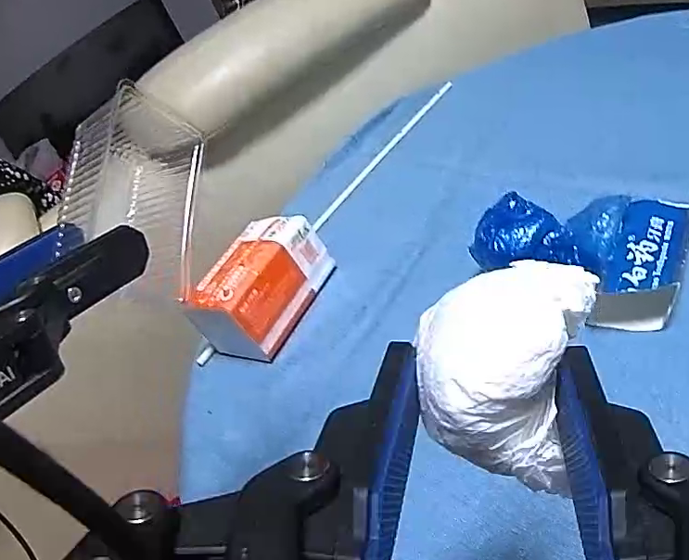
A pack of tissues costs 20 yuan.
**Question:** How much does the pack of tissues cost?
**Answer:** 20 yuan

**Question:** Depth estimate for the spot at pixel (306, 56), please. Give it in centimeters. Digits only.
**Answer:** 75.2

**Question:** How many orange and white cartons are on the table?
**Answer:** Just one

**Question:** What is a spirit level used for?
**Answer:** A spirit level is used to check whether a surface is perfectly horizontal or vertical.

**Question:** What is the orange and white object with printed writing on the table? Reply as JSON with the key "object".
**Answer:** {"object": "carton"}

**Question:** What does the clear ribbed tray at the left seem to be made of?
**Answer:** It seems to be made of transparent plastic.

